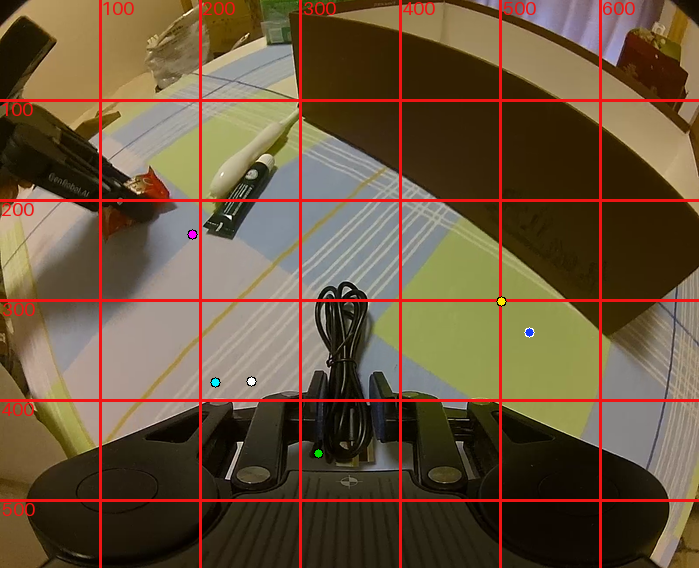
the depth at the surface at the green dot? Roughly 136 mm.
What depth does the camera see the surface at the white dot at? Roughly 171 mm from the viewpoint.
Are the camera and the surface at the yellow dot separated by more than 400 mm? no
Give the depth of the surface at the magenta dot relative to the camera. About 221 mm from the camera.
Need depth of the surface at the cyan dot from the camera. That's 170 mm.
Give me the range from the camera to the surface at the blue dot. Close to 182 mm.
